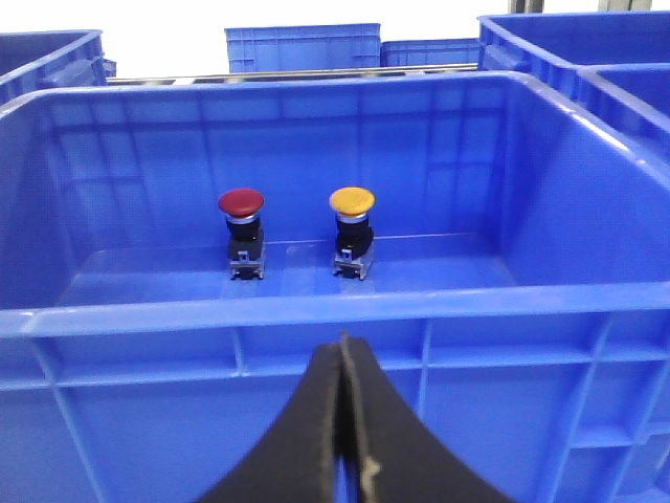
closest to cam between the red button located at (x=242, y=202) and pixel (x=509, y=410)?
pixel (x=509, y=410)
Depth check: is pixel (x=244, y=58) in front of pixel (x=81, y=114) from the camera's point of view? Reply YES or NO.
NO
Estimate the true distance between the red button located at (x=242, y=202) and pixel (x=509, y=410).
28.3 centimetres
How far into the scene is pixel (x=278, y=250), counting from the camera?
49.1 centimetres
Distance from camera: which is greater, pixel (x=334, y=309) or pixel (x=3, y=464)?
pixel (x=3, y=464)
